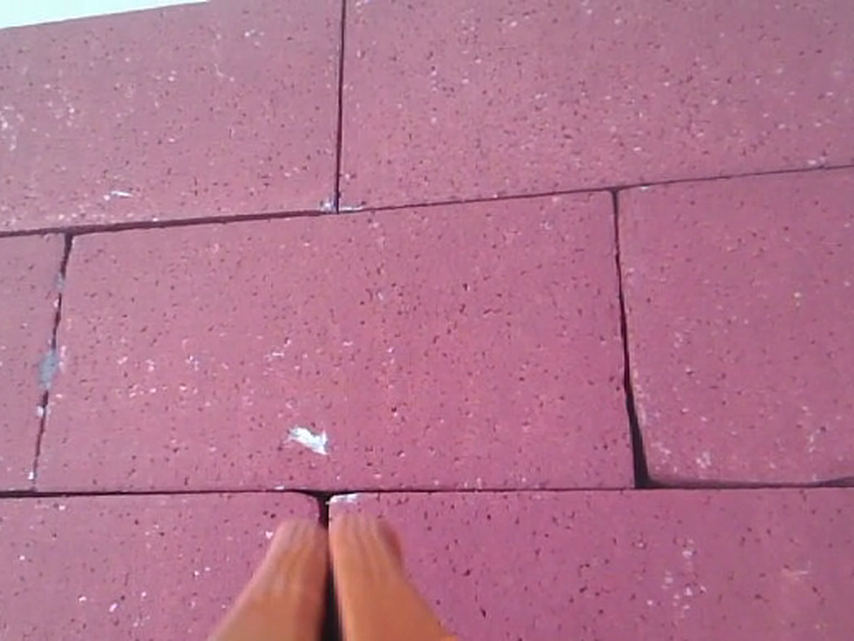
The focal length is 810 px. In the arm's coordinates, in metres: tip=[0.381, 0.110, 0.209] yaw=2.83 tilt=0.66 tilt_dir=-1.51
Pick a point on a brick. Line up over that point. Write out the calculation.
Brick: pixel (443, 337)
Going straight down, the gripper lands at: (462, 576)
Error right in the picture ≈ -0.006 m
Error up in the picture ≈ 0.091 m
Picture right, in the arm's axes = (cos(yaw), sin(yaw)) = (cos(2.83), sin(2.83)) = (-0.952, 0.307)
Picture up, in the arm's axes = (-sin(yaw), cos(yaw)) = (-0.307, -0.952)
Move = error right × picture right + error up × picture up = -0.006 × (-0.952, 0.307) + 0.091 × (-0.307, -0.952) = (-0.022, -0.088) m
Goal = tip + move = (0.381, 0.110) + (-0.022, -0.088) = (0.359, 0.022) m
Distance to move = √((-0.022)² + (-0.088)²) = 0.091 m
Lined up to begin with (within 0.02 m)? 0.091 ≥ 0.02, so no
